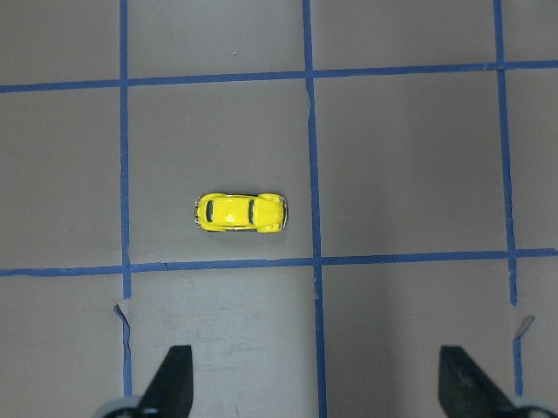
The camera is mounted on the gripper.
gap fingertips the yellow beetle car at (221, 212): 0.331 metres
